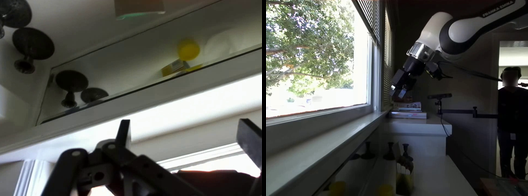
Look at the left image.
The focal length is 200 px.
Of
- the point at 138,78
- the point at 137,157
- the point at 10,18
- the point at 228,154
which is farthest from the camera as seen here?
the point at 138,78

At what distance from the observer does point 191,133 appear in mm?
335

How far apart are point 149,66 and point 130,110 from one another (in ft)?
1.036

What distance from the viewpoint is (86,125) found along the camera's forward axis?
0.332m

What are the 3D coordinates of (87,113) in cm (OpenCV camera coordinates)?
(-8.3, 3.0, 39.5)

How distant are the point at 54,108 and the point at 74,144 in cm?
21.2

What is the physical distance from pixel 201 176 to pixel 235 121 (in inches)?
10.40

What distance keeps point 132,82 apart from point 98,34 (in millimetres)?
190

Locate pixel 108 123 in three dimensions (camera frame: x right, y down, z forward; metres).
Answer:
(-0.036, 0.040, 0.321)

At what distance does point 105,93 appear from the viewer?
680mm

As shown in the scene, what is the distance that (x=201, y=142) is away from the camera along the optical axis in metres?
0.320

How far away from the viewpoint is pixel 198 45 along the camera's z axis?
542mm

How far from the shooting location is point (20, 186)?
0.365 metres

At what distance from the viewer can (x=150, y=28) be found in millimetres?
527

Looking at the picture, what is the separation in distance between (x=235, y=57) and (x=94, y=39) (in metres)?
0.357

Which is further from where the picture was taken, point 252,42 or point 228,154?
point 252,42

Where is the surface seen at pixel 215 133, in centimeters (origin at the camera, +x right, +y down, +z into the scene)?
(14.0, 5.9, 31.8)

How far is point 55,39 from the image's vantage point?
1.690 feet

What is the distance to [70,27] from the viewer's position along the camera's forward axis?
0.494 m

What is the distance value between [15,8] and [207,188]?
1.642ft

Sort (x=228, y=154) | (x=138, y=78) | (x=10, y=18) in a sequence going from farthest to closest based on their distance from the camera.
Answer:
(x=138, y=78) → (x=10, y=18) → (x=228, y=154)

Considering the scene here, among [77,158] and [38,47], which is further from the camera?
[38,47]

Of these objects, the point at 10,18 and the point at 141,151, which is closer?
the point at 141,151
